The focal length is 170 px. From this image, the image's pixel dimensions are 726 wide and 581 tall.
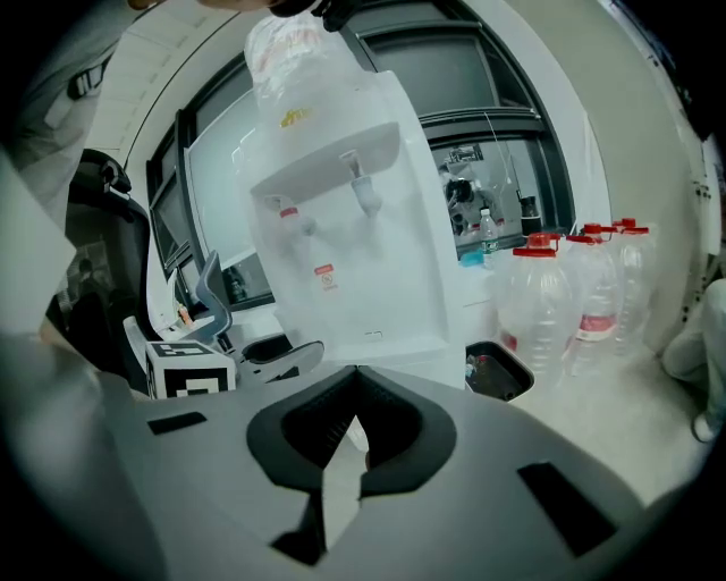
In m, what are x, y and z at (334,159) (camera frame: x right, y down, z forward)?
(-0.039, -0.175, 0.202)

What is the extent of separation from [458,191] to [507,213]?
364 mm

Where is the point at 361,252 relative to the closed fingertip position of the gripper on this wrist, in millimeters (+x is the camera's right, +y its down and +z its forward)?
(5, -105, 152)

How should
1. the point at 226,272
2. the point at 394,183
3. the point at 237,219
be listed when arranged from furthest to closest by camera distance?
the point at 226,272, the point at 237,219, the point at 394,183

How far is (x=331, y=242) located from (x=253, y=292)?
1.387 meters

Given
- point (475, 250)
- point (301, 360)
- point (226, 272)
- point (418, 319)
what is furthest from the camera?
point (226, 272)

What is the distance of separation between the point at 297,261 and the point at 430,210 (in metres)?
0.221

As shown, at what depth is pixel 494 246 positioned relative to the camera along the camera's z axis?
53.6 centimetres

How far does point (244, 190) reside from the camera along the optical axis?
0.227 metres

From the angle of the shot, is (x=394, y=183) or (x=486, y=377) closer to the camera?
(x=394, y=183)

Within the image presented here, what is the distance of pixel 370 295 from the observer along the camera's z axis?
0.277m

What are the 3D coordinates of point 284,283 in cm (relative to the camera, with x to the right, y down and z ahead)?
(-13.7, -0.6, 28.4)

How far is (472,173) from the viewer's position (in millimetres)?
753

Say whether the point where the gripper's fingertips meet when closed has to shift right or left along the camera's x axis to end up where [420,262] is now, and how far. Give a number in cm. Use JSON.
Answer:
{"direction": "right", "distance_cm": 9.2}

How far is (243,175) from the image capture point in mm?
219

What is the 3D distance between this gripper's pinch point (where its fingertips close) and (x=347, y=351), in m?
0.209

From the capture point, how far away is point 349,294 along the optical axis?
0.931 ft

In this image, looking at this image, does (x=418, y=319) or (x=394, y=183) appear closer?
(x=394, y=183)

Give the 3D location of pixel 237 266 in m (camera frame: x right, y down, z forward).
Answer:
(-1.052, -0.172, 1.255)

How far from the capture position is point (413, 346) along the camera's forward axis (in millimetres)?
268

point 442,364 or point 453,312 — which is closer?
point 453,312

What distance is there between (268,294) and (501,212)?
1690mm

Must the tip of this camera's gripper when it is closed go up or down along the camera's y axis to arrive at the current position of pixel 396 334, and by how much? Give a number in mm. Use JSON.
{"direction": "down", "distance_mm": 30}

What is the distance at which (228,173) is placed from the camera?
91.9 centimetres

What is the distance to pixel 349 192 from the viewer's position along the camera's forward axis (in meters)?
0.234

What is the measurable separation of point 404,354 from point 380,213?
22.1cm

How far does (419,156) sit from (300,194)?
0.178 metres
